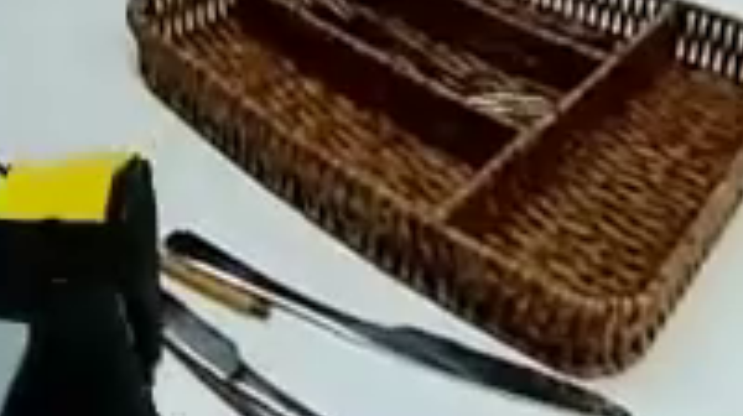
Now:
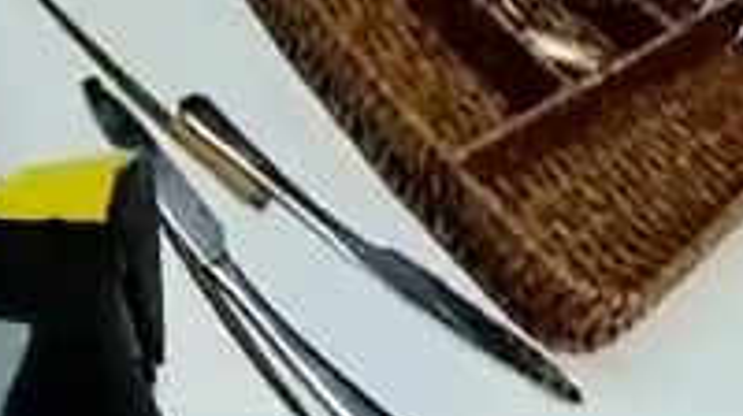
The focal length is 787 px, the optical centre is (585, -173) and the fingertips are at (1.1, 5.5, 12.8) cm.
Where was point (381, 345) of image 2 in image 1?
out of view
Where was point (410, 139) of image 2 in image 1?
[388, 212]
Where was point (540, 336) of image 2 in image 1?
[568, 367]
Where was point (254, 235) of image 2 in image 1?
[265, 342]
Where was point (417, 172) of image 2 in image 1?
[406, 246]
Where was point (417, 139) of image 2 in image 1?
[395, 210]
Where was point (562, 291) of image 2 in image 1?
[573, 313]
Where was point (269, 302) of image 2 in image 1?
[297, 401]
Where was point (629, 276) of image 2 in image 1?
[634, 288]
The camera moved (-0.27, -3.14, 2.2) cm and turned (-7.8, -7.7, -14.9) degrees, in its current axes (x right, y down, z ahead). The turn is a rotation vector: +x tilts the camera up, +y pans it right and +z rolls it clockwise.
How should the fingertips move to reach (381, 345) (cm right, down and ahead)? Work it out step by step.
Match in image 1: out of view, so can't triangulate
Estimated depth ≈ 26.3 cm
Right of the camera ≈ -8.4 cm
Down from the camera ≈ 21.3 cm
Offset = (right, down, depth) - fingertips = (-8.4, 21.3, 26.3) - (1.1, 5.5, 12.8) = (-9.5, 15.8, 13.5) cm
If I closed now, would that point be between the fingertips? no
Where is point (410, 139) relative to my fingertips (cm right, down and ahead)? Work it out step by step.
Match in image 1: (388, 212)
Lens distortion: too large to triangulate
Estimated depth ≈ 31.6 cm
Right of the camera ≈ -7.6 cm
Down from the camera ≈ 13.6 cm
Offset = (right, down, depth) - fingertips = (-7.6, 13.6, 31.6) - (1.1, 5.5, 12.8) = (-8.7, 8.1, 18.8) cm
If I closed now, would that point be between the fingertips? no
